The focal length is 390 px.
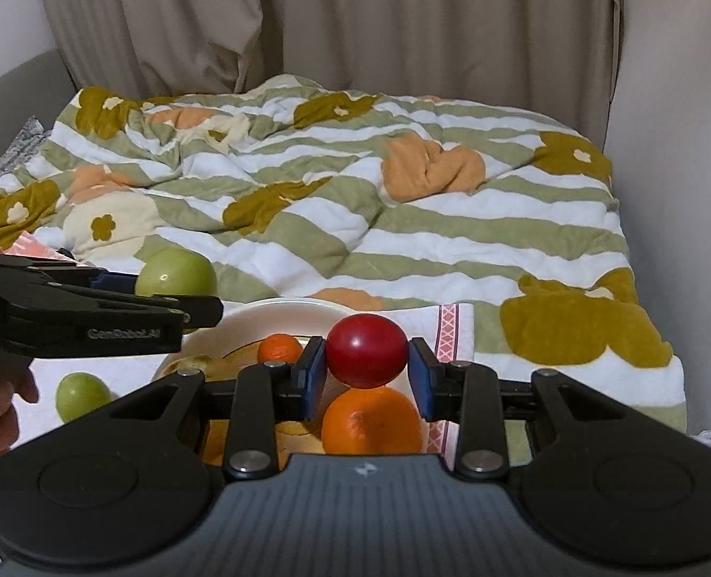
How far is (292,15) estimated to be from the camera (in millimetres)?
1045

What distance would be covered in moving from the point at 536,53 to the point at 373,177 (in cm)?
80.1

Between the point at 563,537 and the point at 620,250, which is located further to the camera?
the point at 620,250

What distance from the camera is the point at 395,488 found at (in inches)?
2.13

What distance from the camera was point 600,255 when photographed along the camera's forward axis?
0.572 meters

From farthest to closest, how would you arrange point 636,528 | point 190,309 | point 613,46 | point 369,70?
point 369,70 > point 613,46 > point 190,309 > point 636,528

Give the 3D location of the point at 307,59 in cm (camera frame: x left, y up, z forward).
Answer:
(16.9, 77.2, 117.9)

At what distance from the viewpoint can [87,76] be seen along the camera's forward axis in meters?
1.240

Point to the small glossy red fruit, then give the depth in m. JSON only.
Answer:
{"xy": [367, 351], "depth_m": 0.136}

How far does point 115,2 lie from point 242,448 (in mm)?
1692

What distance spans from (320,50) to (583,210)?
0.990 m

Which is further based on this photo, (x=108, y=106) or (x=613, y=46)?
(x=108, y=106)

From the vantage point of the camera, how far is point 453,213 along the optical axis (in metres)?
0.715

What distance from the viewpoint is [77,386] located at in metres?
0.252

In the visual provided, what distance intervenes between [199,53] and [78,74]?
0.675 meters

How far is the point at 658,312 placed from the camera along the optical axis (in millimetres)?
682

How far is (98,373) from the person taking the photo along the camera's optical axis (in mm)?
311

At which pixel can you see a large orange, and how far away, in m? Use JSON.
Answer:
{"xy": [373, 420], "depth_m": 0.209}

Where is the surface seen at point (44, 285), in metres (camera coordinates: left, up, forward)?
(0.152, -0.002, 0.150)
